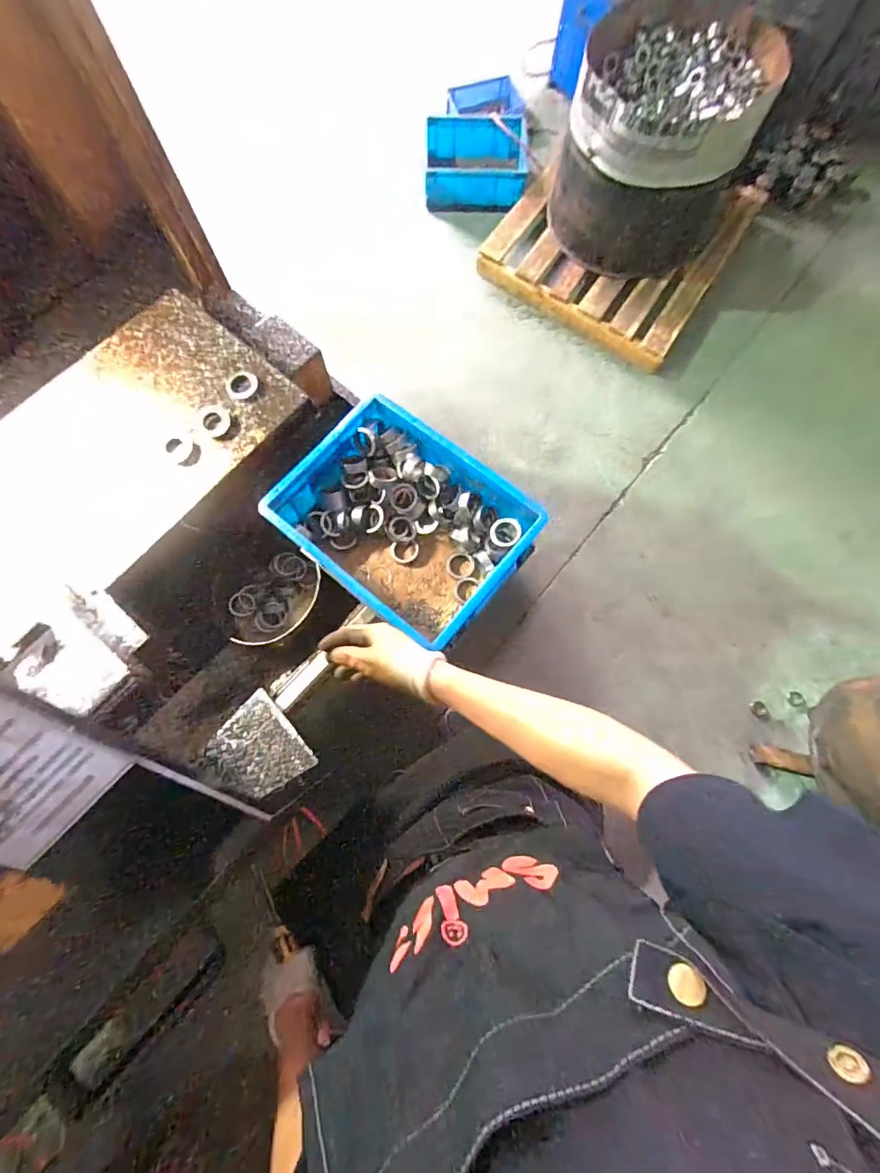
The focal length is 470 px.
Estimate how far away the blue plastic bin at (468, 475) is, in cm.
73.3
